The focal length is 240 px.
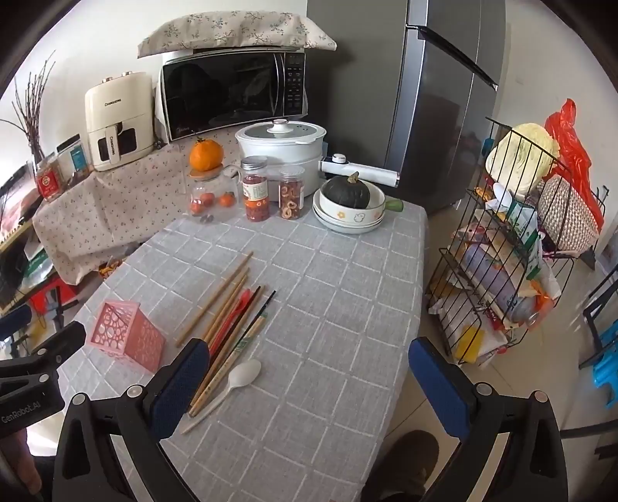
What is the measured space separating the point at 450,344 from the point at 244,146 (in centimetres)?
73.4

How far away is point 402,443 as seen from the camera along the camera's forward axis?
0.422 meters

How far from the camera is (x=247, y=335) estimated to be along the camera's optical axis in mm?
344

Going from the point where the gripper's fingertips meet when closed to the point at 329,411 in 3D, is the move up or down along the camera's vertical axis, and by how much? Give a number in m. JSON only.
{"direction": "down", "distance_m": 0.149}

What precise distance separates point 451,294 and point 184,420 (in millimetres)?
657

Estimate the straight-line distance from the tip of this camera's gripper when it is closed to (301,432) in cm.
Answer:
21.3

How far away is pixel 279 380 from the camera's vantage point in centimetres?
30.5

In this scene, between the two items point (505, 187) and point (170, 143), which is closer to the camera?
point (505, 187)

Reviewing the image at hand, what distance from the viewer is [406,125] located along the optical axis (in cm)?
58.5

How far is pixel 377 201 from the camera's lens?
0.506 meters

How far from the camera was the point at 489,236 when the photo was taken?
1.368 feet

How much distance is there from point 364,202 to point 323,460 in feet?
1.543

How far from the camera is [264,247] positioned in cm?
48.4

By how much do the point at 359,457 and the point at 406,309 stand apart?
0.259 m

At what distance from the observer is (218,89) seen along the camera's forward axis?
1.619 feet

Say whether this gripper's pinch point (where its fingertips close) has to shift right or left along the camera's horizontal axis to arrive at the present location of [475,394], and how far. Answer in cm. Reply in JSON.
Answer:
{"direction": "right", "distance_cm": 5.7}

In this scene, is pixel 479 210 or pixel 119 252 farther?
pixel 119 252

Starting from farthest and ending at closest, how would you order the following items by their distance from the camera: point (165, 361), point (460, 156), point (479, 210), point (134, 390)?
point (460, 156) > point (479, 210) > point (165, 361) > point (134, 390)

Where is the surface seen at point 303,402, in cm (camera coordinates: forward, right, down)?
(28.5, -1.0, 17.5)

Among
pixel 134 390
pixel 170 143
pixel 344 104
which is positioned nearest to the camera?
pixel 134 390

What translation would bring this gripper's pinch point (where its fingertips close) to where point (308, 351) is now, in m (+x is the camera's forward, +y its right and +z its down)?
(0.210, -0.004, 0.081)

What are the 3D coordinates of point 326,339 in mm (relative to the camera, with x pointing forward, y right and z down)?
(355, 24, 103)

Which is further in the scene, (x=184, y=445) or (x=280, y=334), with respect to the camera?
(x=280, y=334)

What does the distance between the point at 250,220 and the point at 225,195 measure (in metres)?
0.110

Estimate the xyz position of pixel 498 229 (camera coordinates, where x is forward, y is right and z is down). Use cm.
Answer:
(40.8, 42.5, -9.5)

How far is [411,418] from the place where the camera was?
483 millimetres

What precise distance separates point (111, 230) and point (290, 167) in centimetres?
61.2
